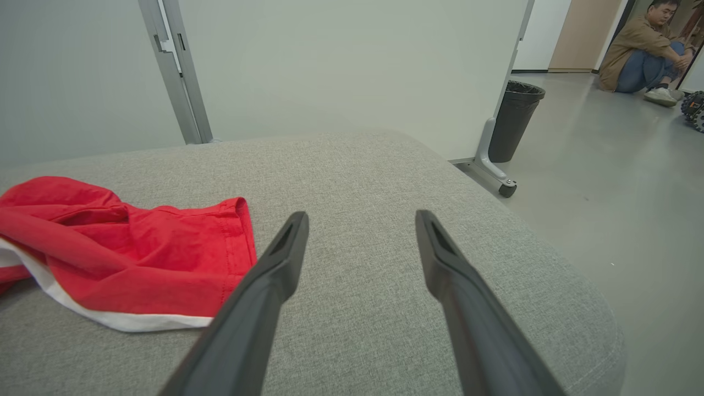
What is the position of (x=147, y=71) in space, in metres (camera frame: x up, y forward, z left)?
(0.286, 0.598, 0.468)

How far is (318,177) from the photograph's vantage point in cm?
34.0

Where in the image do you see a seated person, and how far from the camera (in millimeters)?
(641,50), 2172 millimeters

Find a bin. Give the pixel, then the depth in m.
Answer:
(513, 117), 1.086 m

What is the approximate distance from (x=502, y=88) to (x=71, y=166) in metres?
1.12

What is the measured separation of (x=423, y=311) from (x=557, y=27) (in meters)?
4.16

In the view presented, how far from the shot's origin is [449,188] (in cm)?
34.2

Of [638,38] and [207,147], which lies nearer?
[207,147]

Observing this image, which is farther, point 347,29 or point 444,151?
point 444,151

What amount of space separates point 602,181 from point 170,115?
5.426 feet

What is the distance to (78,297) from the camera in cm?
16.9

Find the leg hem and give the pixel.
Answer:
[236,241]

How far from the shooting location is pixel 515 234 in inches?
11.19

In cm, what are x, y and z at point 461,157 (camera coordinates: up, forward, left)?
(15.2, 105.0, -42.3)

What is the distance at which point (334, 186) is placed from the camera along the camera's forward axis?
1.070 feet

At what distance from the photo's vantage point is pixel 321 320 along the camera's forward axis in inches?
7.68

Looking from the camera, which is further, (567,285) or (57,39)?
(57,39)

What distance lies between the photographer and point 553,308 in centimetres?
21.7

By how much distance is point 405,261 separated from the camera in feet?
0.78

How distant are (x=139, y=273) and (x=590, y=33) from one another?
186.20 inches
